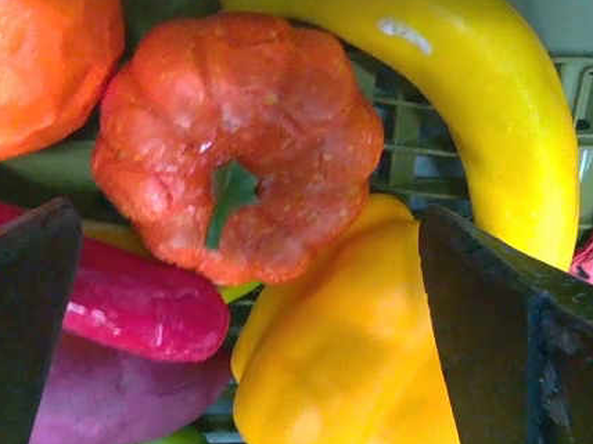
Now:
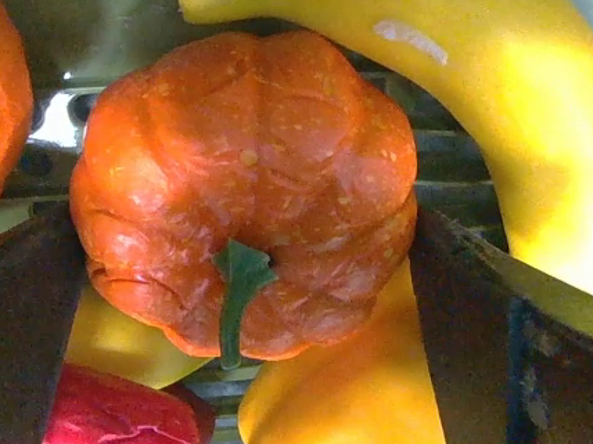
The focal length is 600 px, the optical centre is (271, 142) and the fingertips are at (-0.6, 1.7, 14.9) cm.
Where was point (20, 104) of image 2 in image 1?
[116, 44]
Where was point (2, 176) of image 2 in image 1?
[95, 99]
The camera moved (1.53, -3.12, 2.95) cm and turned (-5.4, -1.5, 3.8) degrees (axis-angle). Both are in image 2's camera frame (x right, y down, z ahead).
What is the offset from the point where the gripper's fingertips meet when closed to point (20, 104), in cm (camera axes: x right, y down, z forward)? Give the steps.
Match in image 1: (116, 44)
Lens distortion: small
Without the rotation = (116, 44) rotated by (5.4, 1.5, -3.8) degrees = (122, -4)
Parallax in y = -4 - 104 = -108 px
Pixels from centre = -4 - 142 = -146 px
Depth = (focal length · move down - pixels from centre · move ahead) / parallax = (600 · (-3.12) - (-146) · 2.95) / (-108) = (-1872 - (-430.7)) / (-108) = -1441.3 / (-108) = 13.3 cm
Right of the camera = (x - centre x) · depth / focal length = (20 - 271) · 13.3 / 600 = -5.6 cm
Down from the camera = (y - centre y) · depth / focal length = (104 - 142) · 13.3 / 600 = -0.8 cm
Offset = (right, down, depth) - fingertips = (-5.6, -0.8, 13.3) - (-0.6, 1.7, 14.9) = (-5.0, -2.5, -1.6) cm
Would the fingertips close on that exact spot? no
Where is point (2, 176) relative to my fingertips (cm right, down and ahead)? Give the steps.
Match in image 1: (95, 99)
Lens distortion: small
Without the rotation = (95, 99) rotated by (5.4, 1.5, -3.8) degrees = (106, 54)
Parallax in y = 54 - 176 = -122 px
Pixels from centre = 54 - 142 = -88 px
Depth = (focal length · move down - pixels from centre · move ahead) / parallax = (600 · (-3.12) - (-88) · 2.95) / (-122) = (-1872 - (-259.6)) / (-122) = -1612.4 / (-122) = 13.2 cm
Right of the camera = (x - centre x) · depth / focal length = (2 - 271) · 13.2 / 600 = -5.9 cm
Down from the camera = (y - centre y) · depth / focal length = (176 - 142) · 13.2 / 600 = 0.7 cm
Offset = (right, down, depth) - fingertips = (-5.9, 0.7, 13.2) - (-0.6, 1.7, 14.9) = (-5.3, -1.0, -1.7) cm
Would the fingertips close on that exact spot? no
